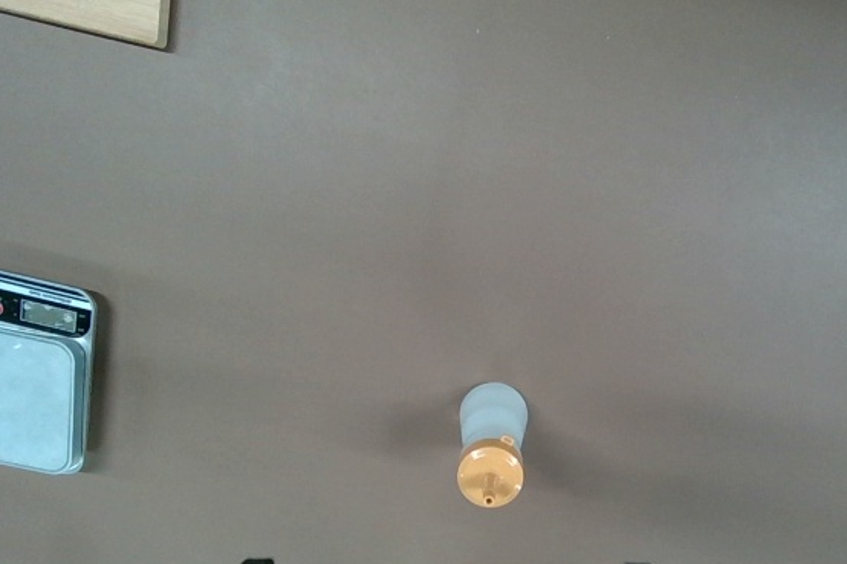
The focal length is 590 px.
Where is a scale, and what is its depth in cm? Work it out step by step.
Position in the image: (46, 318)
Opposite edges: (48, 282), (48, 473)
Apparent size = 473 − 282 = 191 px
Physical size ≈ 19.8 cm
Depth = focal length × physical size ÷ apparent size = 590 × 19.8 ÷ 191 = 61.2 cm
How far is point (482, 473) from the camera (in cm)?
46.8
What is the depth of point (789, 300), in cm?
59.2
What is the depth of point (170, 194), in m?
0.575
